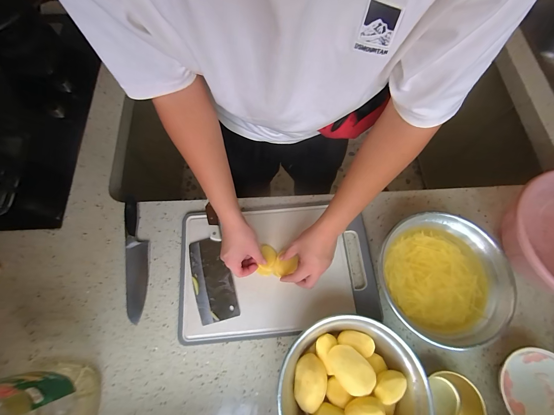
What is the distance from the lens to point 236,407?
1.641 ft

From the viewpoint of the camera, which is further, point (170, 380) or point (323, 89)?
point (170, 380)

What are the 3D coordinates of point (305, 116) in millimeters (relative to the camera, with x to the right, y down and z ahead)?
(45, -145, 411)

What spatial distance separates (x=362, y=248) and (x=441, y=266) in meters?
0.16

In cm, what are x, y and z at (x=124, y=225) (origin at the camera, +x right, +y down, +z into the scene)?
(-36.8, 4.3, 62.4)

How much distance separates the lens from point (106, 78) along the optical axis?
30.32 inches

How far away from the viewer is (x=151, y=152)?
133.2 cm

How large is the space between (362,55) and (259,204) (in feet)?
1.36

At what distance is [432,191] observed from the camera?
0.65 meters

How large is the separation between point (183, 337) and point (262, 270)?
0.21 m

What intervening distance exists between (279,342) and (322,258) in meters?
0.21

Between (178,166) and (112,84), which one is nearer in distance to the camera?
(112,84)

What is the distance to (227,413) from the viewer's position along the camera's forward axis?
0.50 meters

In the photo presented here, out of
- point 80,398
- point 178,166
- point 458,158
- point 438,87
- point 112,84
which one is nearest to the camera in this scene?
point 438,87

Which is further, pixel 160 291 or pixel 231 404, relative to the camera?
pixel 160 291

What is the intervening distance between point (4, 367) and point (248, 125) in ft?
2.31

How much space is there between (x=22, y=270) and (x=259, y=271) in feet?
1.70

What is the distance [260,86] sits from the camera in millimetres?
342

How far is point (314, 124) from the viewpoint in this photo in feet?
1.45

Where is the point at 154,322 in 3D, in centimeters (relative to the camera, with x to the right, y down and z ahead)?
(-26.3, 24.6, 55.2)

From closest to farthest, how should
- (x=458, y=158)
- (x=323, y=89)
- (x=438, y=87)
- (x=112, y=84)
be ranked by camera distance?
1. (x=438, y=87)
2. (x=323, y=89)
3. (x=112, y=84)
4. (x=458, y=158)

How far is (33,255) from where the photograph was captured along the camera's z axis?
23.33 inches

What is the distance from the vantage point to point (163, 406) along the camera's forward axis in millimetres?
498
